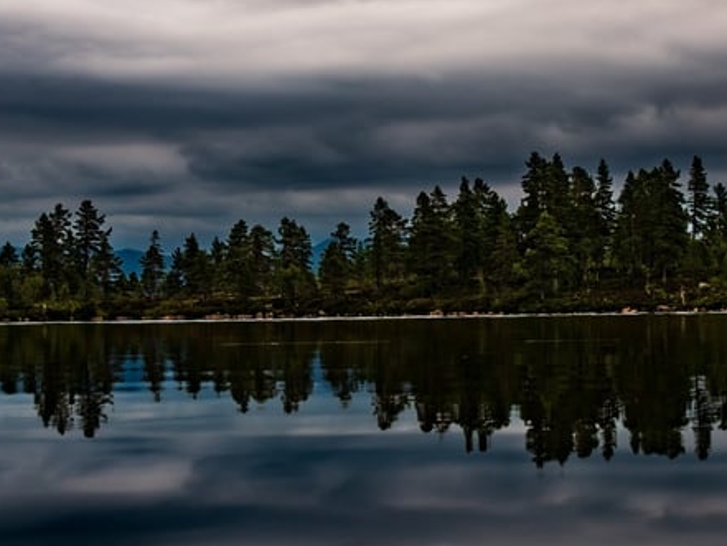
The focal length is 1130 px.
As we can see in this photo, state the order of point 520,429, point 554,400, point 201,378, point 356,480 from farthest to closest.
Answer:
point 201,378 > point 554,400 > point 520,429 > point 356,480

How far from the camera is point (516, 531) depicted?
16.3 meters

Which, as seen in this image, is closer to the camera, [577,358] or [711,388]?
[711,388]

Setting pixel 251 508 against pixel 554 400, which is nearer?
pixel 251 508

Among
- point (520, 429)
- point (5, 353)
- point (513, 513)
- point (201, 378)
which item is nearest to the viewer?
point (513, 513)

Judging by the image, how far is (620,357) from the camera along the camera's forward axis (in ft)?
175

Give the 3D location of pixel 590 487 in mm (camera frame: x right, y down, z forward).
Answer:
(3931, 3712, 19620)

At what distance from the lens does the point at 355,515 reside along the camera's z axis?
17893mm

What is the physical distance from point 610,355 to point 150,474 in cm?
3614

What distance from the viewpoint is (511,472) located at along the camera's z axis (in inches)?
844

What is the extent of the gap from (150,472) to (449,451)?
6.39 metres

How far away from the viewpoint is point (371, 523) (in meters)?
17.2

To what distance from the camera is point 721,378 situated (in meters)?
40.8

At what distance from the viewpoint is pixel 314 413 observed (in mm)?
32672

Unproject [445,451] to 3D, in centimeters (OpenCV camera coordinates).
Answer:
(178, 386, 2446)

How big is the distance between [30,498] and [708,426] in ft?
52.8

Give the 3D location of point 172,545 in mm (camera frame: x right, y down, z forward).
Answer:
(-2732, 3888, 16097)

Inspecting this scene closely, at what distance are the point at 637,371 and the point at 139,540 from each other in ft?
101

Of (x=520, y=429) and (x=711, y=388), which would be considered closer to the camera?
(x=520, y=429)

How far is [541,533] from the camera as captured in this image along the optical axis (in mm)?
16173

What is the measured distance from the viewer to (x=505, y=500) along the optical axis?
61.4 ft

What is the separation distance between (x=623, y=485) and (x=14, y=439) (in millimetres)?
15782

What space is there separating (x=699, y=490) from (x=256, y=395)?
71.7ft
